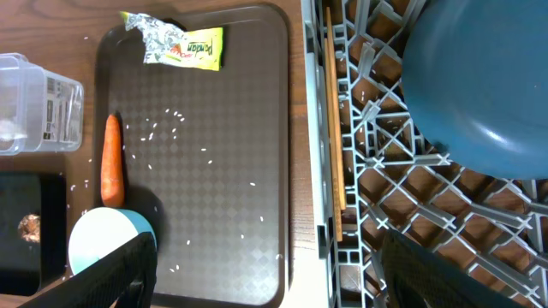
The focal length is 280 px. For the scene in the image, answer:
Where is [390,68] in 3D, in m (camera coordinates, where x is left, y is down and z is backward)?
(-0.142, -0.101, -0.329)

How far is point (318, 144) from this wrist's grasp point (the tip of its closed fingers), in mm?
169

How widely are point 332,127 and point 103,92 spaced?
0.358 m

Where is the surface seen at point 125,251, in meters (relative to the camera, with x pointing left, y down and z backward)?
(0.043, 0.029, -0.081)

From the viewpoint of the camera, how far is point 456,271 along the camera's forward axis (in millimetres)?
67

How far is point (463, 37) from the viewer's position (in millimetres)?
221

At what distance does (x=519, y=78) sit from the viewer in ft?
0.685

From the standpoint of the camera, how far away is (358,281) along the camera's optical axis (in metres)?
0.328

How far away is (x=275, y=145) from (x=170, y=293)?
25.6 centimetres

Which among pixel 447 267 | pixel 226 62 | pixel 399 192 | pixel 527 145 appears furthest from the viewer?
pixel 226 62

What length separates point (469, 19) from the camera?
0.221 meters

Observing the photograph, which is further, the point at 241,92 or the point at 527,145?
the point at 241,92

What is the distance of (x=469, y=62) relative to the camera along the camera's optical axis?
0.219m

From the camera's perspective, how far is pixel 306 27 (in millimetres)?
263

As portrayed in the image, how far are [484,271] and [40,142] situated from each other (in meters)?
0.561

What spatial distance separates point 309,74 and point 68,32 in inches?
17.61

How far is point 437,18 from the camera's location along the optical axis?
235 mm

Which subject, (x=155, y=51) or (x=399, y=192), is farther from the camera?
(x=155, y=51)

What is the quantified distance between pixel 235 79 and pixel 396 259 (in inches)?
13.04

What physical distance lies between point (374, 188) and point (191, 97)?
273 mm

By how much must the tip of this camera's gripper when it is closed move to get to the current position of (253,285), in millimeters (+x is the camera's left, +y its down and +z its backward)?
(24, 138, -266)

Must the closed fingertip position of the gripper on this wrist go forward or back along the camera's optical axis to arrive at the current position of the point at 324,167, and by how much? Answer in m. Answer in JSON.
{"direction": "forward", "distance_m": 0.171}

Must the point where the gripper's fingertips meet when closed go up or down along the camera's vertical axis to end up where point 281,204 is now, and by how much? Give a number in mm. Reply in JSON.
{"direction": "down", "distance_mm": 31}

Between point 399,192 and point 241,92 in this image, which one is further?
point 241,92

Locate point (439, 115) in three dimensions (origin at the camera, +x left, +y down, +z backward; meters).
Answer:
(-0.143, -0.031, -0.235)

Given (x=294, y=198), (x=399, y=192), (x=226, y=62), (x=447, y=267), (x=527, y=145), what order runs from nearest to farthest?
(x=447, y=267)
(x=527, y=145)
(x=399, y=192)
(x=294, y=198)
(x=226, y=62)

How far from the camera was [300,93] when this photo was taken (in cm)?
35.9
